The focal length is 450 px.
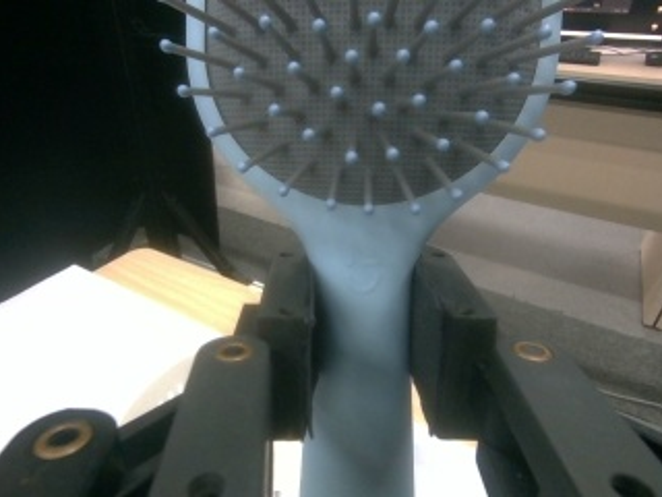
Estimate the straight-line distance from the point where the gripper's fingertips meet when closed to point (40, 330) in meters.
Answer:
0.463

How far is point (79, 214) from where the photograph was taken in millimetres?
1323

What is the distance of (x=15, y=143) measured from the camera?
1088mm

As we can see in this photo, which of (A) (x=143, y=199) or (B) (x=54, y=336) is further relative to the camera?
(A) (x=143, y=199)

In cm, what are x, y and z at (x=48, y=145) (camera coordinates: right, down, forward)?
(-75.1, -27.3, 116.7)

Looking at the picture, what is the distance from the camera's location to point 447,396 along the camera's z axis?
7.8 cm

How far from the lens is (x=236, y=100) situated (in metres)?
0.083

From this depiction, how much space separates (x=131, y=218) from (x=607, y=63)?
155.9 cm

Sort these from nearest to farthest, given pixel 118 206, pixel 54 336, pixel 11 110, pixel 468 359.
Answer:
1. pixel 468 359
2. pixel 54 336
3. pixel 11 110
4. pixel 118 206

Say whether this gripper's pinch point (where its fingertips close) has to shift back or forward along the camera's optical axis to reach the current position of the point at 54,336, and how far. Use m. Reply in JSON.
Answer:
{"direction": "forward", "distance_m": 0.333}

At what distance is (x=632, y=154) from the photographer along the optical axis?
134.9cm

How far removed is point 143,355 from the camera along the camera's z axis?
43.0 cm

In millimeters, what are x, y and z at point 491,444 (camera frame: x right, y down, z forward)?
(26, 32, 74)

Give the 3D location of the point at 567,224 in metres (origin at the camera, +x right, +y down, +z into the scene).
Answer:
(1.123, -0.113, 2.160)

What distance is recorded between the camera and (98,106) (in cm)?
126.6

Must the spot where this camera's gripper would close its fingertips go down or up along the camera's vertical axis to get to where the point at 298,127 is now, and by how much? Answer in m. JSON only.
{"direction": "up", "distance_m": 0.029}

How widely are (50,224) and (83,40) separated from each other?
20.11 inches

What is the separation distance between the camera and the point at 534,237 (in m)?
2.063

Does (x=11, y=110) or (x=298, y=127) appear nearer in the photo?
(x=298, y=127)

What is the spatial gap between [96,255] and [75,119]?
43.5cm

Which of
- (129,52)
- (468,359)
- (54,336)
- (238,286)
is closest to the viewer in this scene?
(468,359)

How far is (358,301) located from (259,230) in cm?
211.3

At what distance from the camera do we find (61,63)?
113.2 cm

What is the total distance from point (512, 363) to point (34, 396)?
44.0cm

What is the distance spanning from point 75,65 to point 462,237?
1614 millimetres

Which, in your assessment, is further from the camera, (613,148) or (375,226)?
(613,148)

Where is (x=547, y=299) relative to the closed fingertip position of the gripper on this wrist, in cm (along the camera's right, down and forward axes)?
(78.7, 18.0, 155.6)
